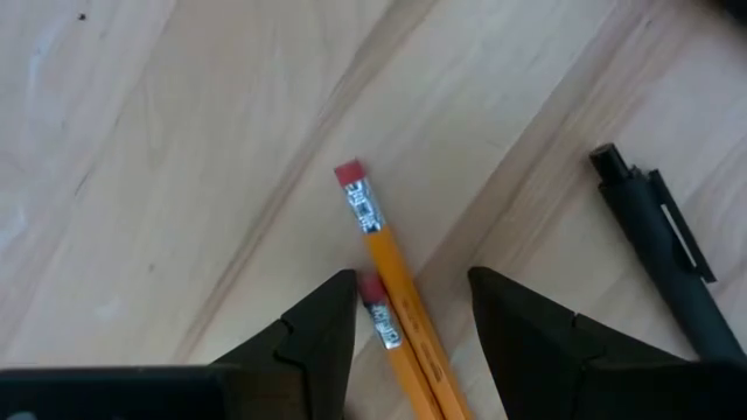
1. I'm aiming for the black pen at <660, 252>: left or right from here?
Right.
